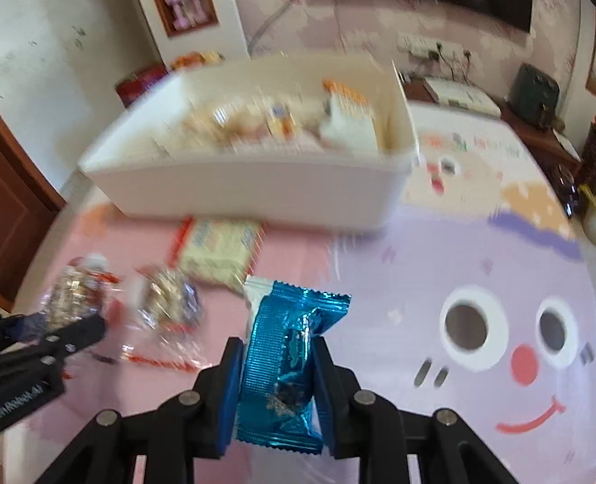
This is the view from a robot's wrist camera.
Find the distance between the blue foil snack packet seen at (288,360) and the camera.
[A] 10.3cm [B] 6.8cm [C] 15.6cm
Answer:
A
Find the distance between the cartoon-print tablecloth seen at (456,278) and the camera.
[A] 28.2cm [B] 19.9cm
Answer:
B
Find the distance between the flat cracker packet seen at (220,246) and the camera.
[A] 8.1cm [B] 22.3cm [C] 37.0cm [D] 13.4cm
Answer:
B
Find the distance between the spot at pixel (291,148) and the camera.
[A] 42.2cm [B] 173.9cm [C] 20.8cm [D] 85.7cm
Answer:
C
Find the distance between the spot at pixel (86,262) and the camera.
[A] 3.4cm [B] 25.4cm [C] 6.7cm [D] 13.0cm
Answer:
B
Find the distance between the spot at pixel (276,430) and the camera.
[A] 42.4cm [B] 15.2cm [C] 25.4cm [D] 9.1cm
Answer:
D
